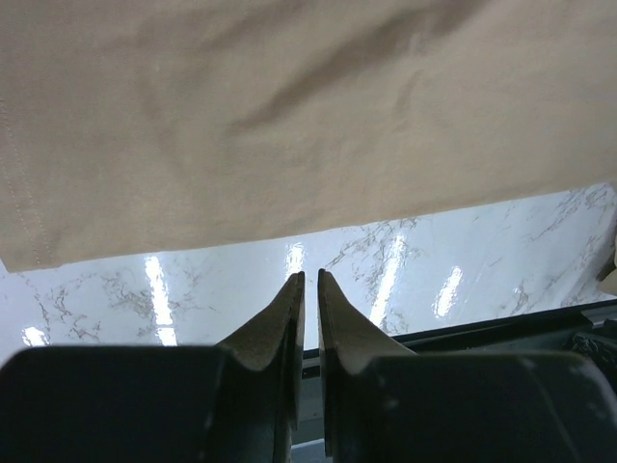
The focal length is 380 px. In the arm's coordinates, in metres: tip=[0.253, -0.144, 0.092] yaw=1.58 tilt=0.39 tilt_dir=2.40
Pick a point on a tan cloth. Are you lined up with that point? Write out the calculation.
Tan cloth: at (170, 124)
Where the gripper would land: (271, 186)
Offset right in the picture ~ -0.048 m
Offset up in the picture ~ 0.041 m
Picture right, in the arm's axes = (cos(yaw), sin(yaw)) = (cos(1.58), sin(1.58)) = (-0.009, 1.000)
Picture up, in the arm's axes = (-sin(yaw), cos(yaw)) = (-1.000, -0.009)
Move = offset right * picture right + offset up * picture up = -0.048 * (-0.009, 1.000) + 0.041 * (-1.000, -0.009) = (-0.041, -0.048) m
New position = tip + move = (0.253, -0.144) + (-0.041, -0.048) = (0.212, -0.192) m
Length of the move = sqrt((-0.041)**2 + (-0.048)**2) = 0.063 m
Lined up (within 0.02 m)? 0.063 >= 0.02, so no
